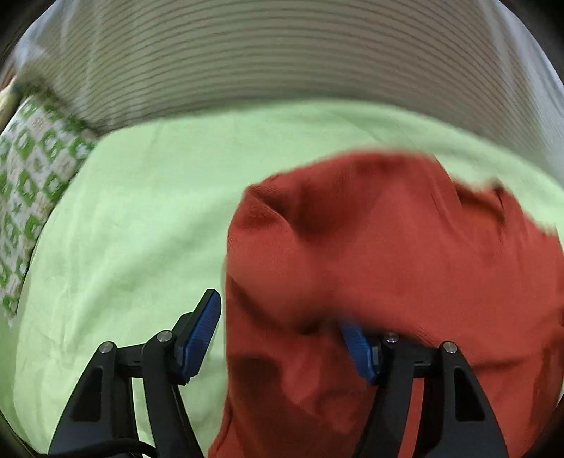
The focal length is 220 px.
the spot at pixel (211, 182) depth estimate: 18 centimeters
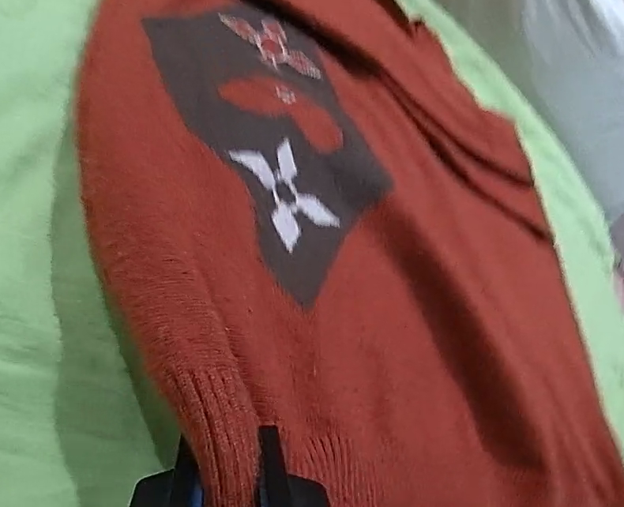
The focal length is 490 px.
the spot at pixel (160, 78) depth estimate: 19 centimeters
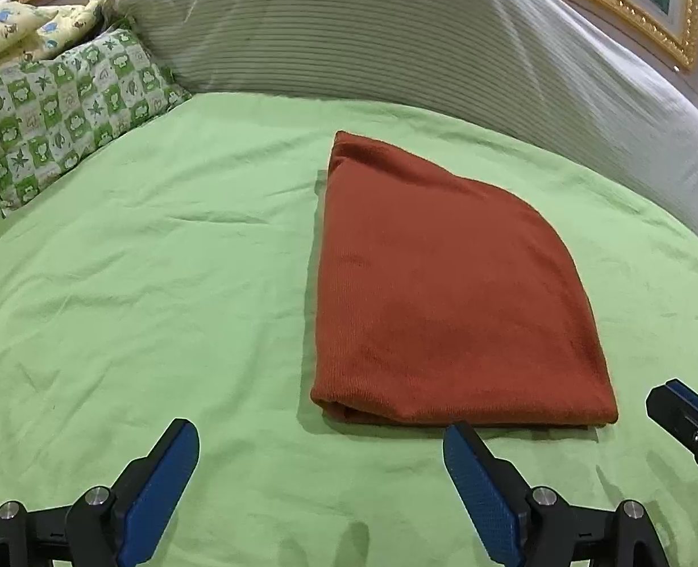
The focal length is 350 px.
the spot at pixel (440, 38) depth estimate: 44 centimeters
